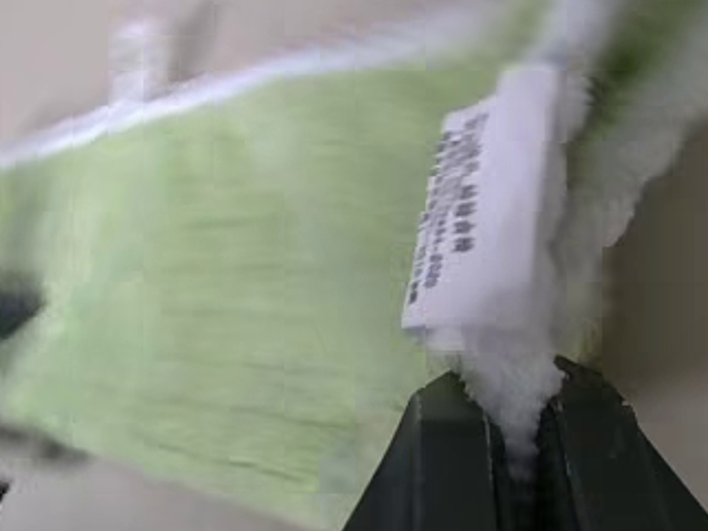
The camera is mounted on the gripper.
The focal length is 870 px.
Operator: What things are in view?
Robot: Green cloth with white edging, white printed tag, dark gripper fingers, plain surface, dark shapes at left
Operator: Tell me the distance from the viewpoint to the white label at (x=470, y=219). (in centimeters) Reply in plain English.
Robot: Seen from the camera, the white label at (x=470, y=219) lies at a depth of 9.2 cm.
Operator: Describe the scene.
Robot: A dark gripper at the bottom right pinches the white fuzzy edge of a light green cloth that looks like a towel. A white tag with dark printed text sticks out near the gripped edge. The image is blurry, with a plain beige-grey surface behind the cloth and dark shapes at the left edge.
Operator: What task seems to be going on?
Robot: Handling a cloth, perhaps folding or spreading it
